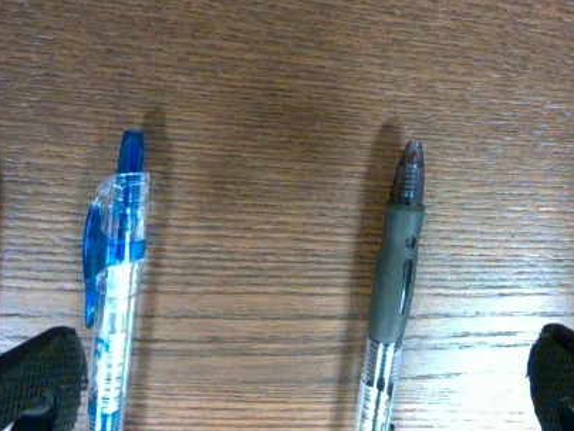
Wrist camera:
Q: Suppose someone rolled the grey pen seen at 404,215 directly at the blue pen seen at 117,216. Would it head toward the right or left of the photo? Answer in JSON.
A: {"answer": "left"}
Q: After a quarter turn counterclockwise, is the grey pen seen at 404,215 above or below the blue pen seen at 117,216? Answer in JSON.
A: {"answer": "above"}
